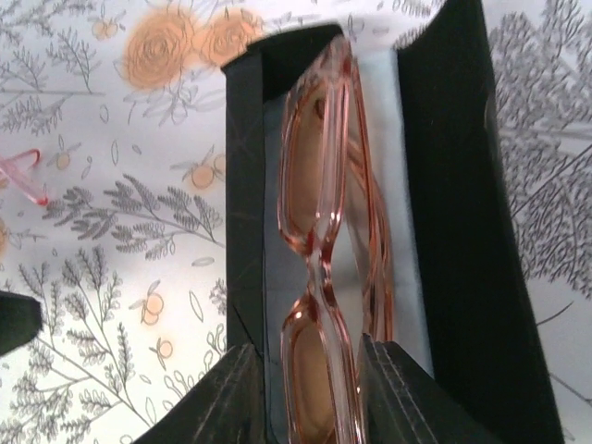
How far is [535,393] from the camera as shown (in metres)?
0.079

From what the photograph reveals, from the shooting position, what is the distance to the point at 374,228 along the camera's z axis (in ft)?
0.398

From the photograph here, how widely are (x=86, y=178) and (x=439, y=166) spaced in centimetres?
17.5

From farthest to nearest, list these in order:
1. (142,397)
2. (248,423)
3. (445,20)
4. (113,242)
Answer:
(113,242)
(142,397)
(445,20)
(248,423)

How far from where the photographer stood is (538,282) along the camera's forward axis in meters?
0.127

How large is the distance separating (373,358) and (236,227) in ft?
0.232

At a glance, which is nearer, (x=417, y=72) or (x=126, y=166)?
(x=417, y=72)

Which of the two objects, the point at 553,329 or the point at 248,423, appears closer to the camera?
the point at 248,423

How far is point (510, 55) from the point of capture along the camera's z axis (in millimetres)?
144

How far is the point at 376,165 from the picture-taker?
13.6 centimetres

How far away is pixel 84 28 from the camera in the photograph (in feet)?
0.751

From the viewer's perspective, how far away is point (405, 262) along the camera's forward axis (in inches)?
4.91

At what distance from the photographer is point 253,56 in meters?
0.144

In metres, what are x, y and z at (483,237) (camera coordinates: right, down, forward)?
(0.046, 0.004, 0.096)

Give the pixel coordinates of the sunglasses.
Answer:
(317, 184)

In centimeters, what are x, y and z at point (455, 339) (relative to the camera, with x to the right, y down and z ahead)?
(4.4, 3.2, 10.6)

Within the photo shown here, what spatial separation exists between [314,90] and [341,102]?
1.4cm

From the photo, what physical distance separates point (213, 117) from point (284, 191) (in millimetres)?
77
